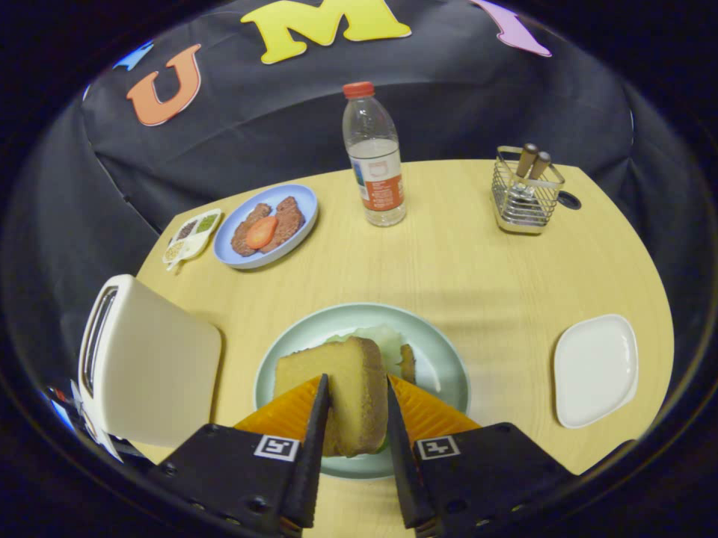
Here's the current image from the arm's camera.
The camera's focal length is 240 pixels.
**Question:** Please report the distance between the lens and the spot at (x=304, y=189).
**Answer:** 0.423 m.

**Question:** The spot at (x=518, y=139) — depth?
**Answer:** 0.445 m.

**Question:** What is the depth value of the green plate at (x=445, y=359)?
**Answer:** 0.192 m.

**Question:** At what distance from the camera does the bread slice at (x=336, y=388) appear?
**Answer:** 0.122 m.

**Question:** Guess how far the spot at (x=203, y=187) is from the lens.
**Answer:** 0.619 m.

